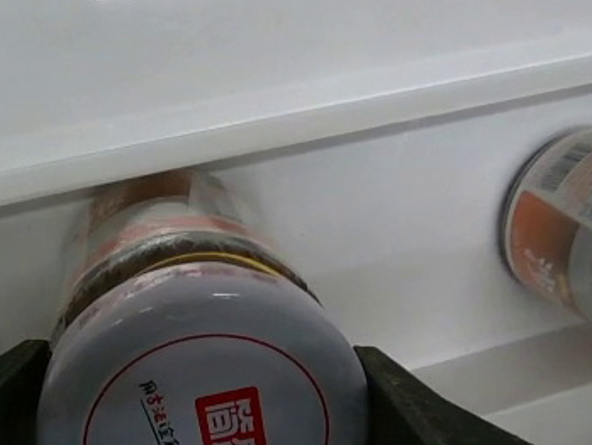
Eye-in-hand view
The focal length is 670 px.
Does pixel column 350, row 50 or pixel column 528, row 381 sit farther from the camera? Pixel column 528, row 381
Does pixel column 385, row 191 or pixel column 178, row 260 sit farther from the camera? Pixel column 385, row 191
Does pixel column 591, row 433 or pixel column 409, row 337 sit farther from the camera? Pixel column 591, row 433
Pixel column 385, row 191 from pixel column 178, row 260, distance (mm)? ~117 millimeters
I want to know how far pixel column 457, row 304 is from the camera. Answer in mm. ~250 millimeters
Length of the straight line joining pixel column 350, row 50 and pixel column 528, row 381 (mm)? ~138 millimeters
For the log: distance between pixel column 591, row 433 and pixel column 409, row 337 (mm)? ~113 millimeters
